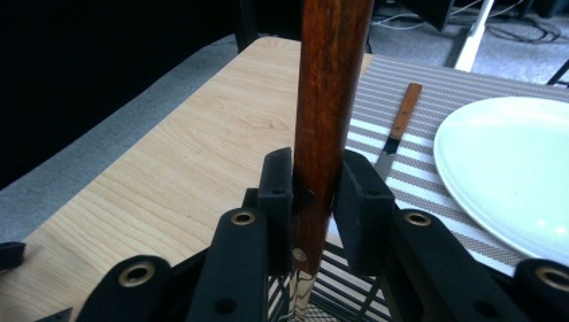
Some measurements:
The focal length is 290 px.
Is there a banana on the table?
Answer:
No, there is no banana in view.
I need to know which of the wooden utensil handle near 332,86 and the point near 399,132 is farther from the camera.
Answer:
The point near 399,132 is further away.
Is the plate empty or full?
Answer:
It looks empty.
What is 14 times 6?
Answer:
It's 84.
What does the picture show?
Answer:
A black gripper holds a wooden-handled utensil over a light wood table with a striped placemat, a pale plate and another wooden-handled utensil.
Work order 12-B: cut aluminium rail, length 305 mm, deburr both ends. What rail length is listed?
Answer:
The listed rail length is 305 mm.
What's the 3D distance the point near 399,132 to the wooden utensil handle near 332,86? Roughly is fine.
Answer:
Roughly 266 mm.
